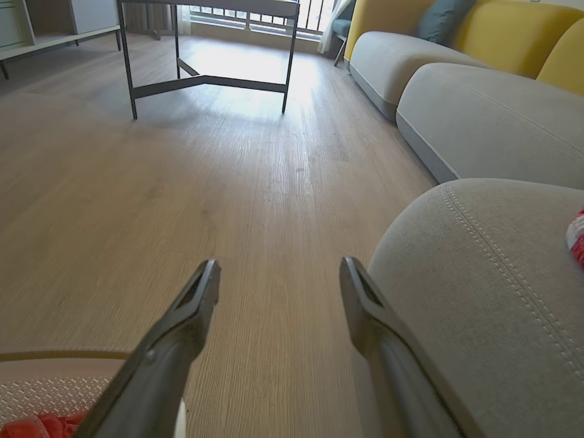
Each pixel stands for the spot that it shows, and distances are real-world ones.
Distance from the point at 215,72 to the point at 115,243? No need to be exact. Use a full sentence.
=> The distance of the point at 115,243 from the point at 215,72 is about 161 centimeters.
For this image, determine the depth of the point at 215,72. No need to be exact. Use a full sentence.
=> In this image, the depth of the point at 215,72 is roughly 190 centimeters.
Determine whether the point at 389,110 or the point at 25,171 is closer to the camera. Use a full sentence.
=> Comparing how far the point at 389,110 and the point at 25,171 are from the camera, the nearer is the point at 25,171.
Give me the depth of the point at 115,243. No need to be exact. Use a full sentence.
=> The point at 115,243 sits 64 centimeters from the camera.
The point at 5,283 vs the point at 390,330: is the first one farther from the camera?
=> Yes.
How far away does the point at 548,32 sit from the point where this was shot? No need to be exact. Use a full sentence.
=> The depth of the point at 548,32 is 133 centimeters.
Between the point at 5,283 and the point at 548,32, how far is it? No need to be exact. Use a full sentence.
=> The 3D distance between the point at 548,32 and the point at 5,283 comes to 208 centimeters.
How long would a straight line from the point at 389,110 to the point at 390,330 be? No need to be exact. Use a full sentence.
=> The distance of the point at 389,110 from the point at 390,330 is about 167 centimeters.
